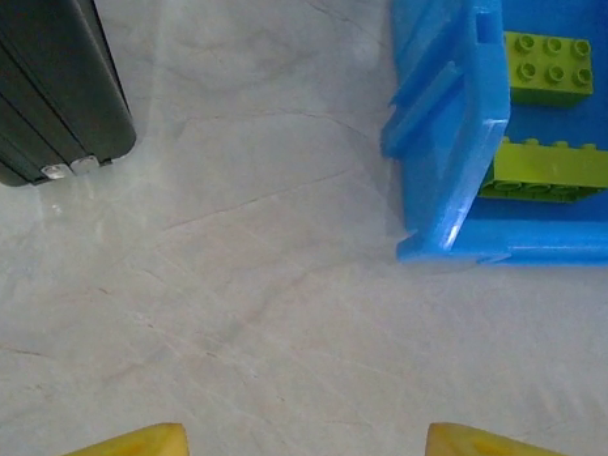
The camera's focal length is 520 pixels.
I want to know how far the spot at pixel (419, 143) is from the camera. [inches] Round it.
Depth: 9 inches.

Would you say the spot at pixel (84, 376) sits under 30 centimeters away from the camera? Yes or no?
yes

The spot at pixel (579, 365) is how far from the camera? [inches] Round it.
Its depth is about 11 inches.

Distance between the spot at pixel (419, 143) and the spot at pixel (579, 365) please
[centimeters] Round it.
It comes to 15 centimeters.

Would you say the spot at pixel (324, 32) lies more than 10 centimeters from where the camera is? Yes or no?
yes

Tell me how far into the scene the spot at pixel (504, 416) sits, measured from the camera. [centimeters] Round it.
26 centimeters from the camera.

